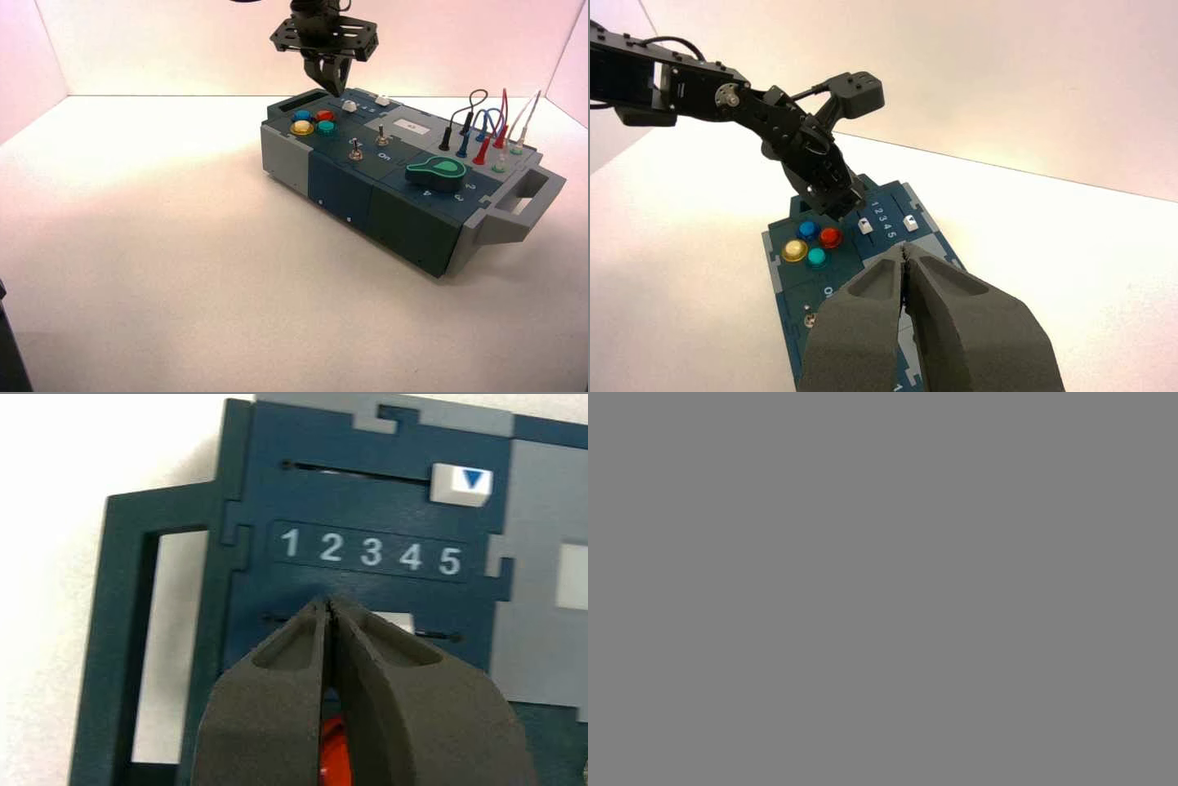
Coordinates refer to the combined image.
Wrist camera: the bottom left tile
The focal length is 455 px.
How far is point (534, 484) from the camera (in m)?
0.172
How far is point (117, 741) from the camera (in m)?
0.160
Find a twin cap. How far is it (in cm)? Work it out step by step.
Location: (461, 483)
Edges: (431, 481), (491, 490)
Size in pixels = √((491 − 431)² + (490 − 481)²) = 61 px
True size ≈ 2.0 cm
Depth = focal length × true size ÷ size in pixels = 455 × 2.0 ÷ 61 = 14.9 cm
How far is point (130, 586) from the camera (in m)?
0.160
